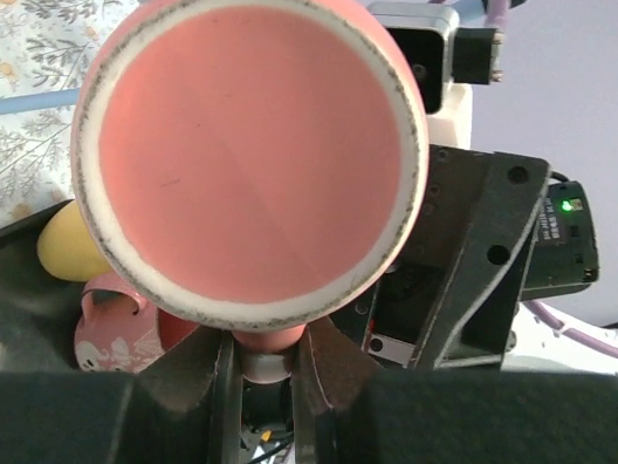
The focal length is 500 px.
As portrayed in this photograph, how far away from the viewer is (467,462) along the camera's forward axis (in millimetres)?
31

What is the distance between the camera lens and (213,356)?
0.089 meters

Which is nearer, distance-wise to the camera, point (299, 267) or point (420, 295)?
point (299, 267)

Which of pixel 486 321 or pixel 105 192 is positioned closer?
pixel 105 192

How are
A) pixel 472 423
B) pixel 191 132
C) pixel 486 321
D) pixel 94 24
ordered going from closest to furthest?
pixel 472 423 < pixel 191 132 < pixel 486 321 < pixel 94 24

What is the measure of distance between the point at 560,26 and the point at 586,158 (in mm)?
178

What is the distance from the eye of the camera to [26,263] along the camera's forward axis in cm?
43.7

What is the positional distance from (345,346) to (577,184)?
0.227 meters

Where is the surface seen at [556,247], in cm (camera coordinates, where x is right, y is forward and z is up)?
(12.5, 26.1, -0.8)

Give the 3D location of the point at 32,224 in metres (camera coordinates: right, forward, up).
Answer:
(-0.247, 0.433, 0.007)

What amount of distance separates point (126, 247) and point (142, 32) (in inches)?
1.40

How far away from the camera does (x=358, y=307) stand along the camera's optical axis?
0.688 ft

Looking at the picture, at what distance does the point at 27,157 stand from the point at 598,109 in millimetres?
664

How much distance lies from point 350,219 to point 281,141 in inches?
0.69

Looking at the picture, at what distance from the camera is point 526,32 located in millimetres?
624

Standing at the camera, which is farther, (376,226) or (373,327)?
(373,327)

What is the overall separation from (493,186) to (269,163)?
13.2 centimetres

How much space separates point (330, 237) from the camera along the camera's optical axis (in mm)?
87

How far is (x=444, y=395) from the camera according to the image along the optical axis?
0.112ft

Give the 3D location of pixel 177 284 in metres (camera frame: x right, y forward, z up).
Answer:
(-0.023, 0.088, -0.009)

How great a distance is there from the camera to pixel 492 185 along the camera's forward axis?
0.192 m

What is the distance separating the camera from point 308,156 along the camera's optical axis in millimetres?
83

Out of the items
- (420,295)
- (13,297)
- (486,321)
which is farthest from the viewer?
(13,297)
